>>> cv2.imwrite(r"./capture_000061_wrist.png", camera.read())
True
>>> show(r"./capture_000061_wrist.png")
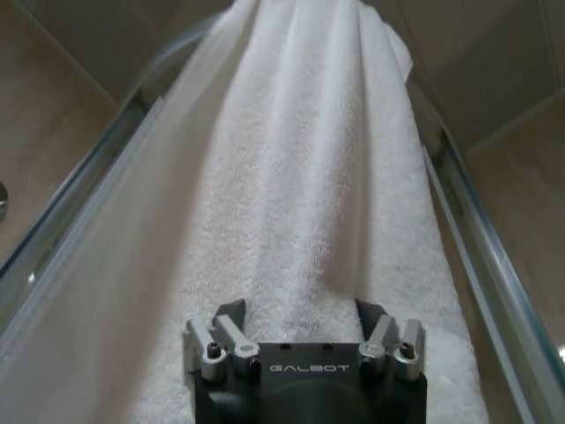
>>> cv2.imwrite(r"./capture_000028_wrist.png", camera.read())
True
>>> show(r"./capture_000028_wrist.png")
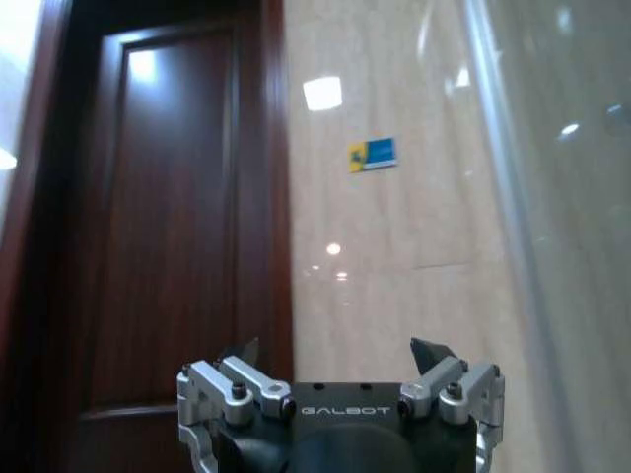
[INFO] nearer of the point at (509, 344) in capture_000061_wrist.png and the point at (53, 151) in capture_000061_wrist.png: point at (509, 344) in capture_000061_wrist.png
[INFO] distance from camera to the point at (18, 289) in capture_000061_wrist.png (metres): 0.330
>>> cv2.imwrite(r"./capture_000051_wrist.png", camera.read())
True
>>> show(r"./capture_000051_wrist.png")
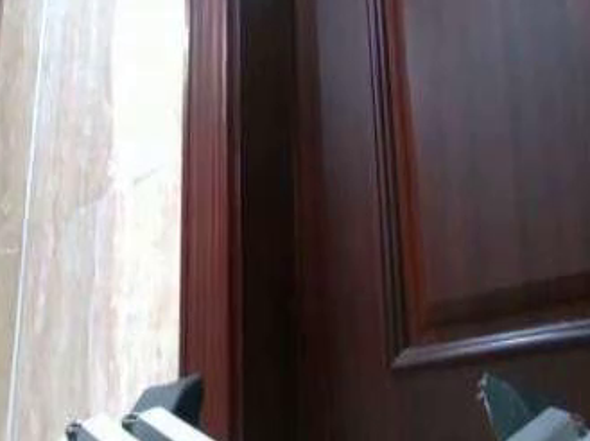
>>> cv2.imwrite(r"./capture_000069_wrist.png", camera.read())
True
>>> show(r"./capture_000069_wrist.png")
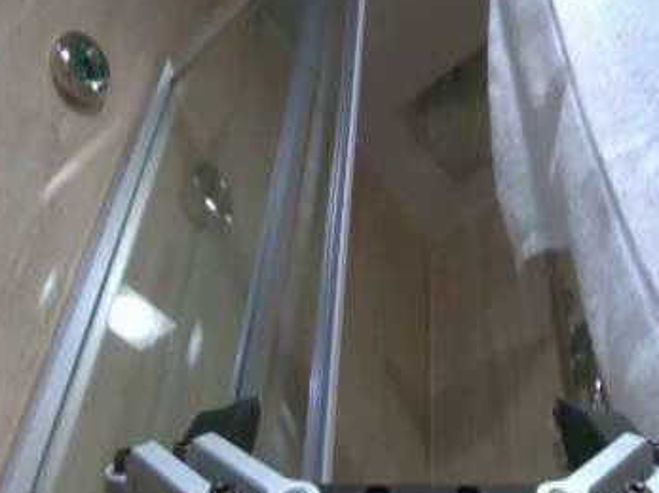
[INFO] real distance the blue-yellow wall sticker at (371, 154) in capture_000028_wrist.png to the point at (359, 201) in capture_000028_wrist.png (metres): 0.103
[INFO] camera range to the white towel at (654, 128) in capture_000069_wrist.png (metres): 0.457
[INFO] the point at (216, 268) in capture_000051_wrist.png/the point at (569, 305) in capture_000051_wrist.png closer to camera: point at (569, 305) in capture_000051_wrist.png
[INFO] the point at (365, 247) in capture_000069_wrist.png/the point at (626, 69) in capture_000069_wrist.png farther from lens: point at (365, 247) in capture_000069_wrist.png
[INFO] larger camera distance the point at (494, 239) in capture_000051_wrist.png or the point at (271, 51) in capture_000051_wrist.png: point at (271, 51) in capture_000051_wrist.png
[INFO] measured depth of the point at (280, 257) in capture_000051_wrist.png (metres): 0.647
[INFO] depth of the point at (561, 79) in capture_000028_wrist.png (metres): 0.729
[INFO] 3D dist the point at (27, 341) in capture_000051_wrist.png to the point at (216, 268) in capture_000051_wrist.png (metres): 0.401
